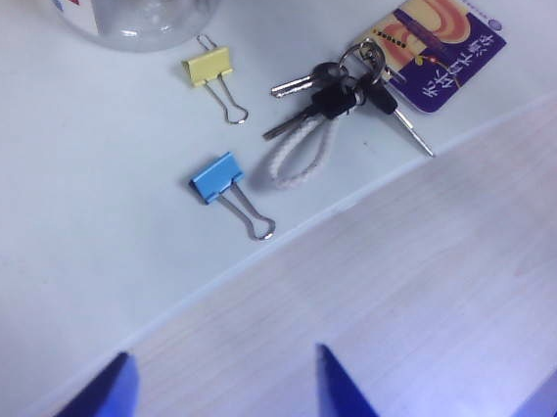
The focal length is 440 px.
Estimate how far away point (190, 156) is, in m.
0.239
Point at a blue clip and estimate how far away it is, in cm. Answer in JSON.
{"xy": [219, 176], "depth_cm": 22.8}
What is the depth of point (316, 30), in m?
0.292
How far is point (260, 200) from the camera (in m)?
0.235
